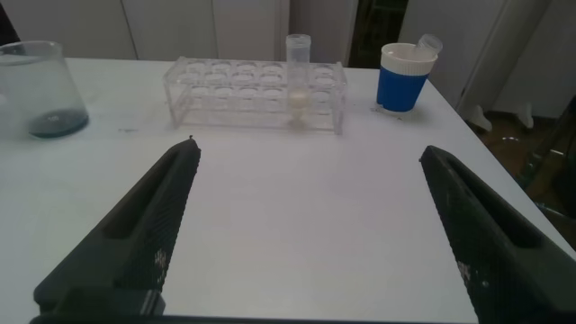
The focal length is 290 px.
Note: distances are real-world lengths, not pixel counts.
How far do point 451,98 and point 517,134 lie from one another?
1.666 feet

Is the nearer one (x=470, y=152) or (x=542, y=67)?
(x=470, y=152)

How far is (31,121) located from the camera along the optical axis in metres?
0.373

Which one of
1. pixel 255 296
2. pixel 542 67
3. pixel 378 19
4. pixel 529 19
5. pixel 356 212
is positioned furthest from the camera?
pixel 378 19

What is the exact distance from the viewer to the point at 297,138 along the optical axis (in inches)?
15.79

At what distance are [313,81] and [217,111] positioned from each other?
0.462 ft

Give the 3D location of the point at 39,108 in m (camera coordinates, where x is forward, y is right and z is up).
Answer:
(0.362, -0.309, 0.071)

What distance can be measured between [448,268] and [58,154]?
0.454 meters

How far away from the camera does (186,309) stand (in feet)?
0.740

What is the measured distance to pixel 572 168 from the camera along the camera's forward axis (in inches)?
49.49

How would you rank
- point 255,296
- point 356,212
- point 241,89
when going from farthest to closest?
point 241,89 > point 356,212 > point 255,296

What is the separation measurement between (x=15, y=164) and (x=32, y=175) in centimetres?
3.8

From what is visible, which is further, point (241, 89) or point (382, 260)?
point (241, 89)

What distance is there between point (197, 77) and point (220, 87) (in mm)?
38

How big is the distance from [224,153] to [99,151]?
0.160 m

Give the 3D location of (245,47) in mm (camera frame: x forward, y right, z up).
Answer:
(1200, -168, 486)

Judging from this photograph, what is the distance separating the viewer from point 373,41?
111.55 inches

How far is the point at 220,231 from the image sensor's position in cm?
28.1

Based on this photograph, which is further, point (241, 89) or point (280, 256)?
point (241, 89)

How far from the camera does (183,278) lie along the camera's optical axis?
24.4cm

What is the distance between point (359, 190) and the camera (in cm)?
32.9

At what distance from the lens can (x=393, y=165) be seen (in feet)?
1.198

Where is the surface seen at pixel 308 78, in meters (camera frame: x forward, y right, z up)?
(0.394, 0.030, 0.117)
